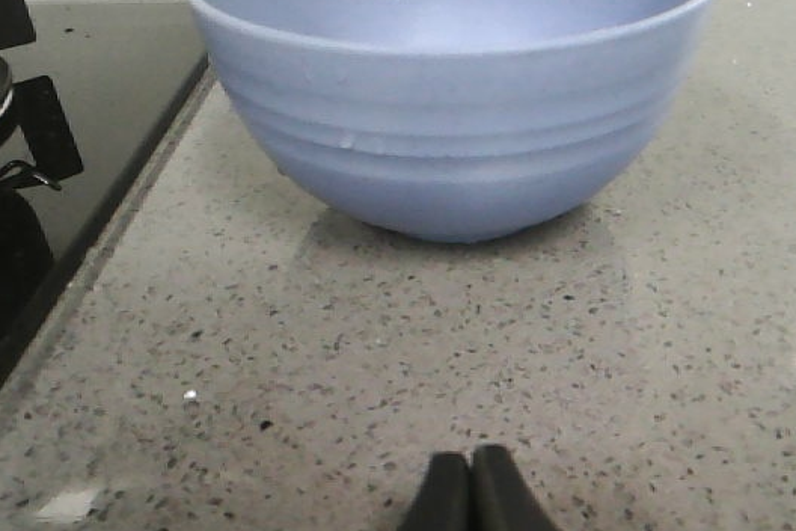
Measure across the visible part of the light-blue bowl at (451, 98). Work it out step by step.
Real size ≈ 11.5 cm
Opposite edges: (231, 98), (670, 98)
Size in the image = 670 - 231 = 439 px
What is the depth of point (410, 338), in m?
0.196
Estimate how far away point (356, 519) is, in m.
0.151
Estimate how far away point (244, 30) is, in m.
0.169
